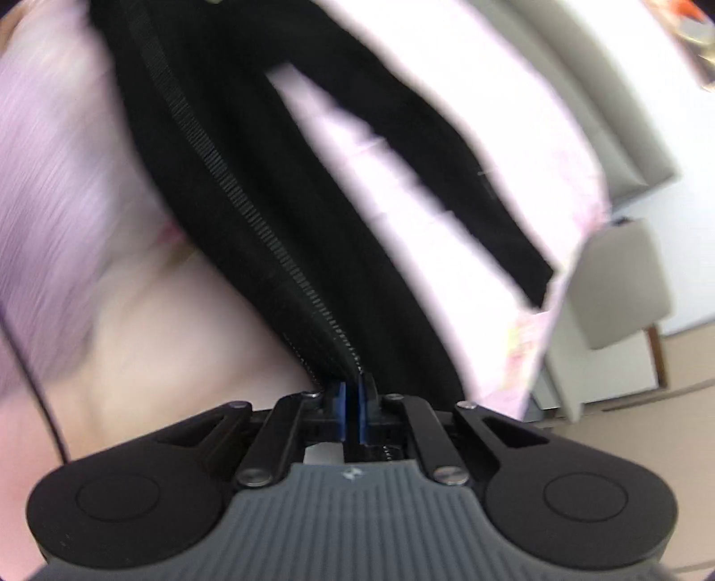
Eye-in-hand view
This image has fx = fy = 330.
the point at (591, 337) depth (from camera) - 39.2 inches
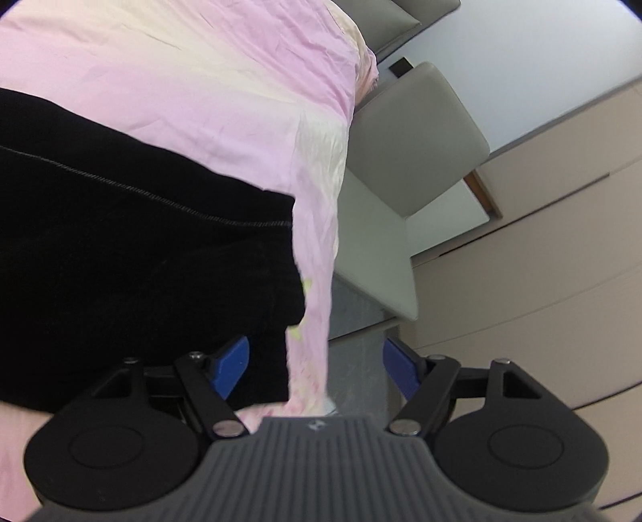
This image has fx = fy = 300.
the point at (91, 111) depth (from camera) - 6.9 inches
